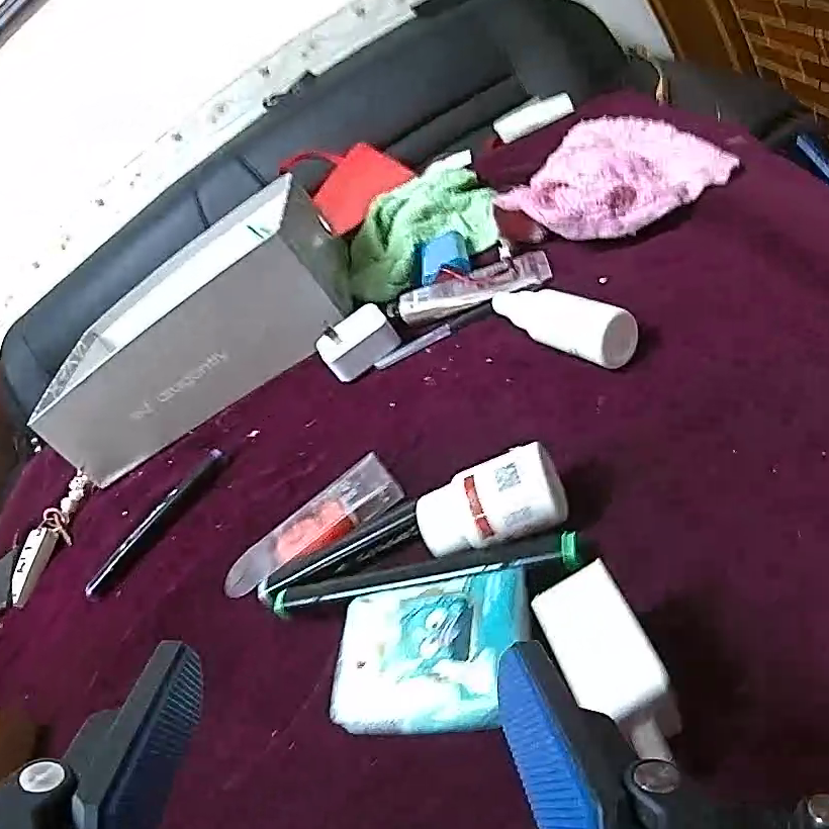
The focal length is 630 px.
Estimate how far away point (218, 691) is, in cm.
29.8
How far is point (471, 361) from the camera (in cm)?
34.6
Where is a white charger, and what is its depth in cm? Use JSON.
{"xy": [600, 644], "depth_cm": 15.7}
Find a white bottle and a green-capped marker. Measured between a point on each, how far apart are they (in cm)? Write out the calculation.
White bottle: at (493, 498), depth ≈ 23.4 cm
Green-capped marker: at (429, 573), depth ≈ 24.5 cm
Difference in the image plane ≈ 3.8 cm
Depth difference = 24.5 - 23.4 = 1.1 cm
Straight-line distance = √(difference in the image plane² + depth difference²) = √(3.8² + 1.1²) = 4.0 cm
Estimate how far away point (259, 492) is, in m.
0.39
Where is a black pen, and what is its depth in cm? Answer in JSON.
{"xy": [156, 522], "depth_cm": 42.8}
